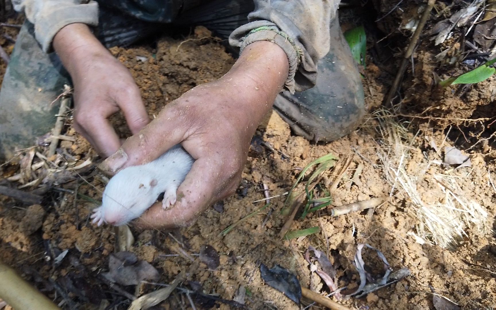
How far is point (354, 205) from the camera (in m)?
0.458
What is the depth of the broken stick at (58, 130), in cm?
49.1
